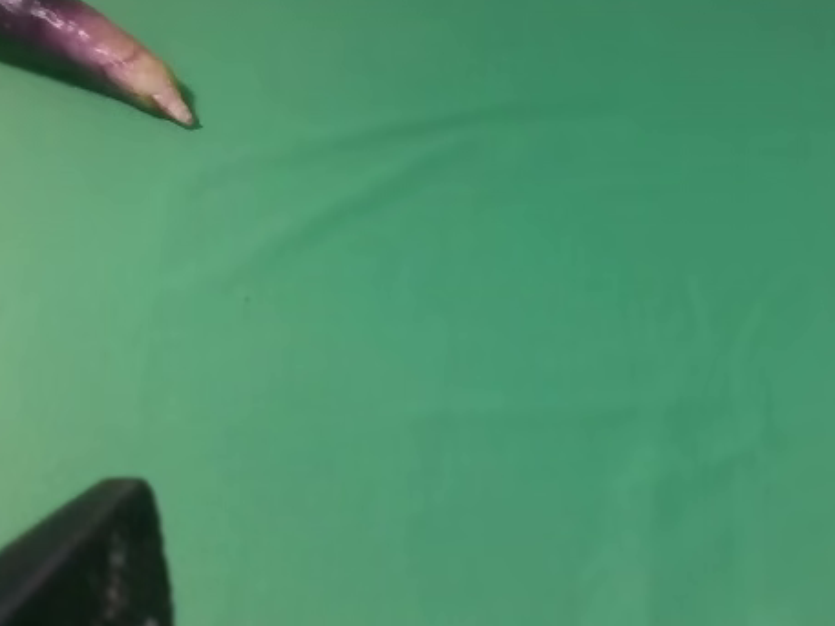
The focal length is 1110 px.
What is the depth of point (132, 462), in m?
0.424
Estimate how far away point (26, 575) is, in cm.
8.8
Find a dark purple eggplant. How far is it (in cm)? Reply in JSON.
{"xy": [17, 17], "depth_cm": 57.4}
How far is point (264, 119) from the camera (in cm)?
56.8
